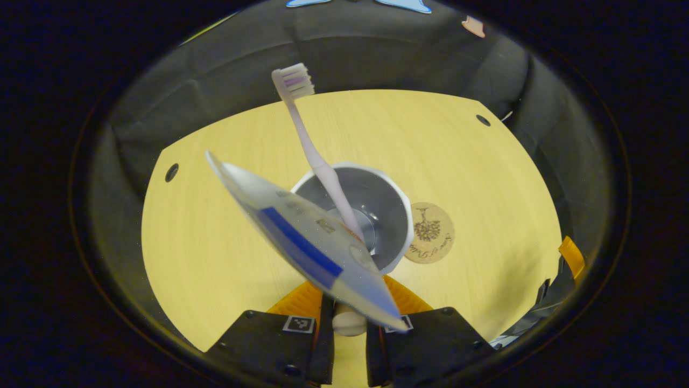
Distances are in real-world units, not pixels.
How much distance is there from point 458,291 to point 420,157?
0.904 ft

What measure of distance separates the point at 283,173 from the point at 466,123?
1.615ft

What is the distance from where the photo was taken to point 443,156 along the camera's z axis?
292 millimetres

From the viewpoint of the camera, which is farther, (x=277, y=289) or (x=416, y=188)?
(x=416, y=188)

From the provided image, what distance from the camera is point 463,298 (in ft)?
0.598

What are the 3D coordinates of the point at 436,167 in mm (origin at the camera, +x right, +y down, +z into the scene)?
(169, -62, 280)

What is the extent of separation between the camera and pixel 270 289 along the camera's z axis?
19.5cm

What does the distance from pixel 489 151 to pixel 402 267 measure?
39.2cm

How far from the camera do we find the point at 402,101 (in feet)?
1.243

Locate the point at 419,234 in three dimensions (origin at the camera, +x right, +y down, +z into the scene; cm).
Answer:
(10.9, 6.2, 22.9)

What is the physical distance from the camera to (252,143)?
0.307 metres

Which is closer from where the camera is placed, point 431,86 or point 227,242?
point 227,242

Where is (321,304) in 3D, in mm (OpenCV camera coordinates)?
(-14, 73, 84)

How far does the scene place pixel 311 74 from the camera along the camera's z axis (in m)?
0.382

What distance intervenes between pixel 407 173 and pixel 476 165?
7.17 inches

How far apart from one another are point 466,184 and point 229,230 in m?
0.431

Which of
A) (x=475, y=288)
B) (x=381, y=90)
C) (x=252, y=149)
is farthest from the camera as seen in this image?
(x=381, y=90)

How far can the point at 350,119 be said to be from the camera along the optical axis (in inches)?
13.15

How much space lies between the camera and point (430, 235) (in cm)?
22.8

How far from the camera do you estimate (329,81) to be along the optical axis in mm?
415

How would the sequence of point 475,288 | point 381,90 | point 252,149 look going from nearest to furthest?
point 475,288 → point 252,149 → point 381,90

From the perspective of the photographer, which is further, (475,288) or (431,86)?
(431,86)

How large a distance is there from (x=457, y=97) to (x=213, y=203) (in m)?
0.807
